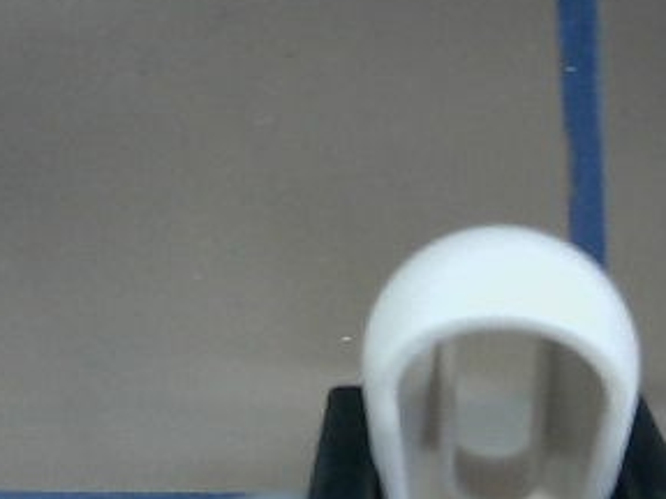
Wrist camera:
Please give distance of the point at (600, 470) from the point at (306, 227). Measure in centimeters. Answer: Roughly 17.2 centimeters
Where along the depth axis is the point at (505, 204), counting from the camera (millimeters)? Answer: Roughly 279 millimeters
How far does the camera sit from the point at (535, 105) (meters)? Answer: Roughly 0.262 meters
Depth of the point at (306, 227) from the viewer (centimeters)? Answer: Roughly 29.6 centimeters
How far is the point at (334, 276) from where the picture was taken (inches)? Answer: Roughly 11.9 inches
